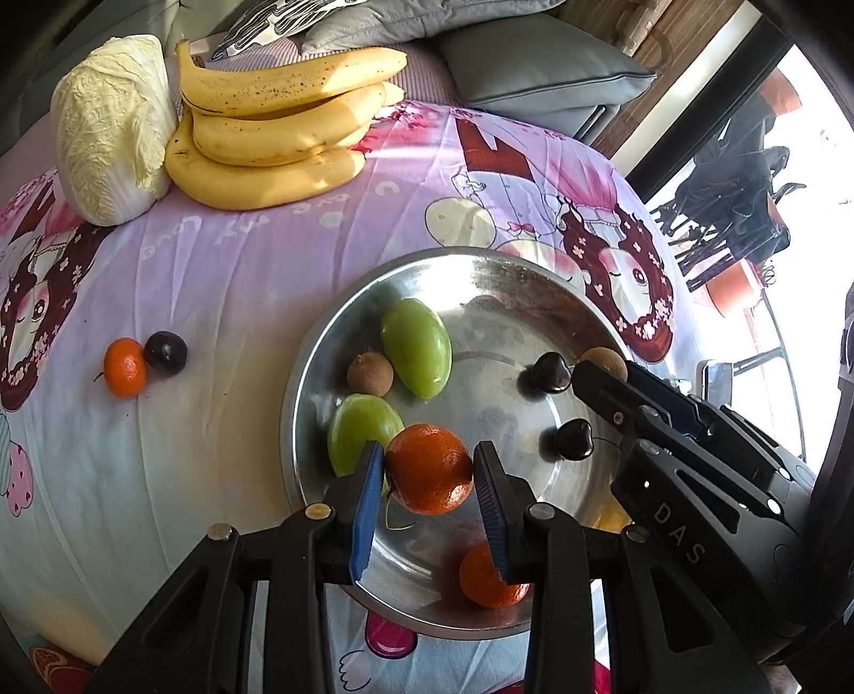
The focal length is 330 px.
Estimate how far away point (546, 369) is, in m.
0.203
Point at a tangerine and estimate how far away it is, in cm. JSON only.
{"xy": [428, 463], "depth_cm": 11.4}
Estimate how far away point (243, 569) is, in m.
0.061
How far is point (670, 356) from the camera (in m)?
0.264
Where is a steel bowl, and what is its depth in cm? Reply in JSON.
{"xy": [505, 312], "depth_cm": 22.5}
